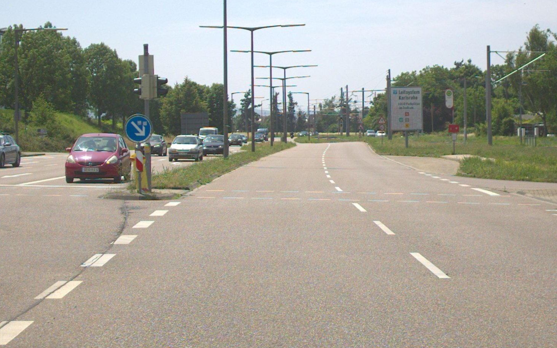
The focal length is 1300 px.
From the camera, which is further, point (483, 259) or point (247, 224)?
point (247, 224)

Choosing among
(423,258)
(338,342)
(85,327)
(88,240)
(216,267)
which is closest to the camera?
(338,342)

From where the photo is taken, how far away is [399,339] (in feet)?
31.8

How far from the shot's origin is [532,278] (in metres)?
13.9

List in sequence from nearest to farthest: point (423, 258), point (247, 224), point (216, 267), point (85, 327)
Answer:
point (85, 327), point (216, 267), point (423, 258), point (247, 224)

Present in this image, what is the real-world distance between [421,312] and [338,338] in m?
1.52

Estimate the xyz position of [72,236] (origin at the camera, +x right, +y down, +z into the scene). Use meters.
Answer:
(-3.03, 0.91, 19.24)

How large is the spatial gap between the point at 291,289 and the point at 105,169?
27258 millimetres

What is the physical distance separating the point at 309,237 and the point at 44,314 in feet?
28.4

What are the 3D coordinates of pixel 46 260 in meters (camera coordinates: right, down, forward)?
(-2.79, 1.03, 15.66)

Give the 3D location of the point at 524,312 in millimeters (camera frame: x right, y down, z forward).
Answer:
(2118, 1185, 11162)

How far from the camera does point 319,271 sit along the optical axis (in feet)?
47.4

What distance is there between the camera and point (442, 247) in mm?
17570

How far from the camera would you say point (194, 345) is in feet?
30.9

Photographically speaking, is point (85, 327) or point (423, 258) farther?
point (423, 258)

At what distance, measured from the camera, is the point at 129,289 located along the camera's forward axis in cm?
1290

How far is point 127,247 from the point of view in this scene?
17315 mm

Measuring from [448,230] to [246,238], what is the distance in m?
3.57

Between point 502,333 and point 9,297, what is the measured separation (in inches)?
186

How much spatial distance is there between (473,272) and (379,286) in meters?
1.92

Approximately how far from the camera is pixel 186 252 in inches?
662

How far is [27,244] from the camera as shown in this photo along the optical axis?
58.4 feet

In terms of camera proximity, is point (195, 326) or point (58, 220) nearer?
point (195, 326)
